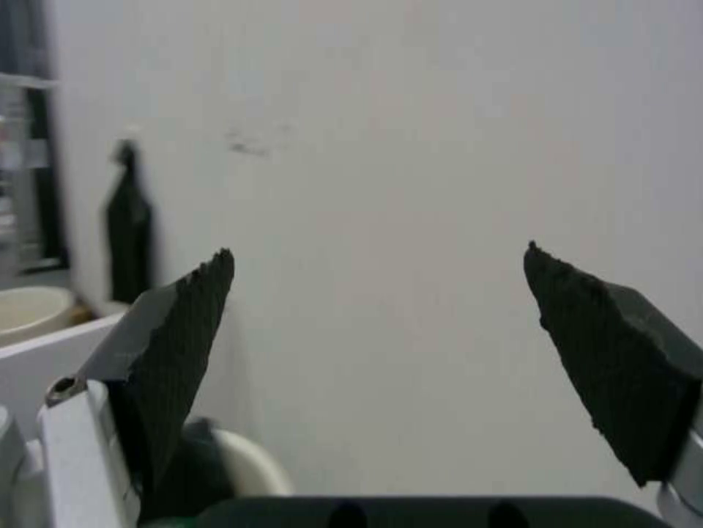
- the point at (104,291) depth value (cm): 143.7
- depth gap the point at (80,79) vs the point at (240,221) (cm): 53.1
- the point at (259,369) vs the point at (693,235) nearer: point at (693,235)
- deeper object, the point at (414,77) vs the point at (326,423): point at (326,423)
